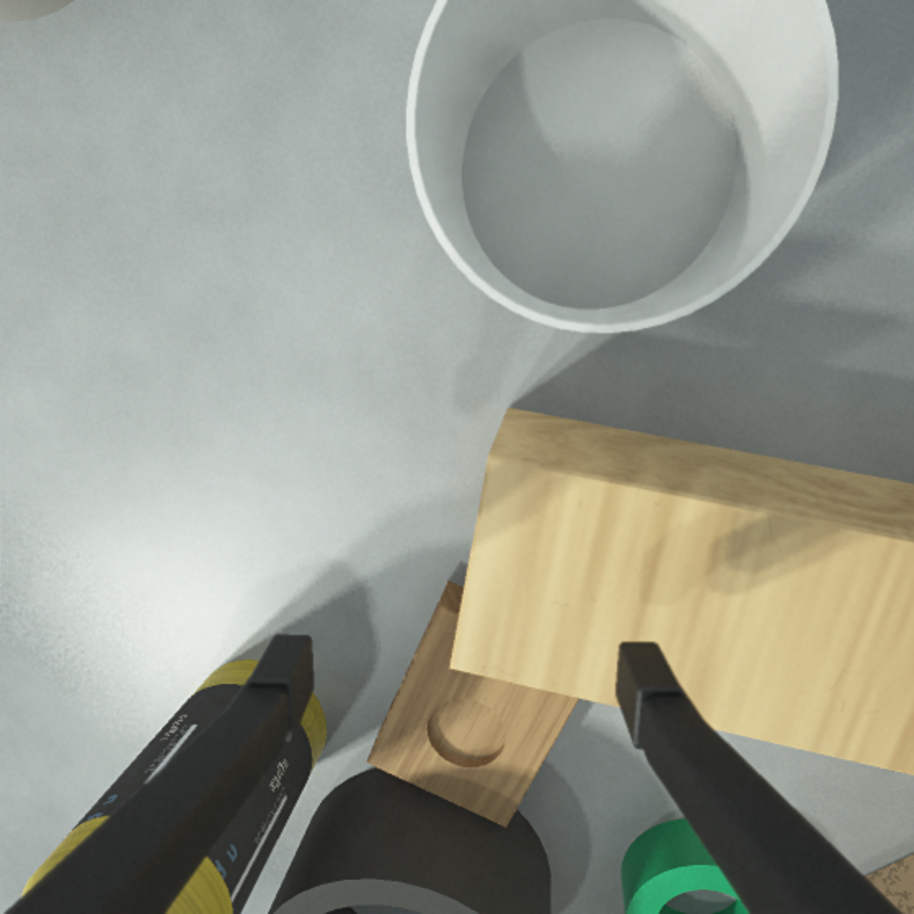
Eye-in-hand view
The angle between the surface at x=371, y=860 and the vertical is 0°.
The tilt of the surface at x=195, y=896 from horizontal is 90°.
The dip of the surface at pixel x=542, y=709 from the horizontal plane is 0°.
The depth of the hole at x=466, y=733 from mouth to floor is 0.4 centimetres.
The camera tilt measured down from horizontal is 73°.
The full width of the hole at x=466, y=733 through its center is 2.6 centimetres.
